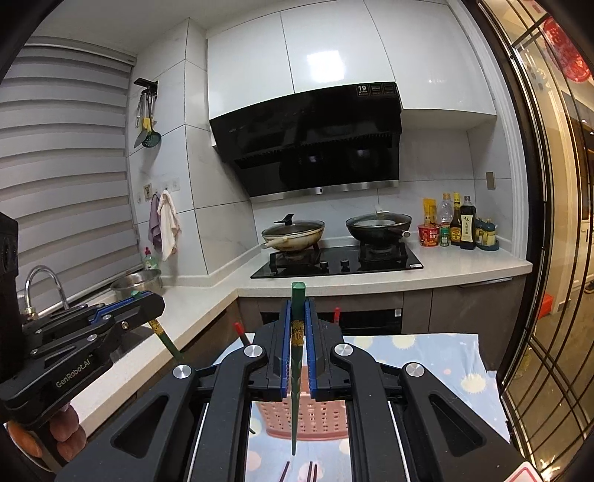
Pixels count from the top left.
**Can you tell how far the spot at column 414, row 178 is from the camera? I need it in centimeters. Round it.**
118 cm

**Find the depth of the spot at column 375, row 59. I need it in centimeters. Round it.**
72 cm

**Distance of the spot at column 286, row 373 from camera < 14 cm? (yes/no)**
yes

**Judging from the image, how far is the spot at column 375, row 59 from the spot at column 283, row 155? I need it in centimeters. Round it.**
68 cm

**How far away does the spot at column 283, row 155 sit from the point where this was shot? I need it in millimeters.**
1117 mm

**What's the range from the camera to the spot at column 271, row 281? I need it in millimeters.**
958 mm

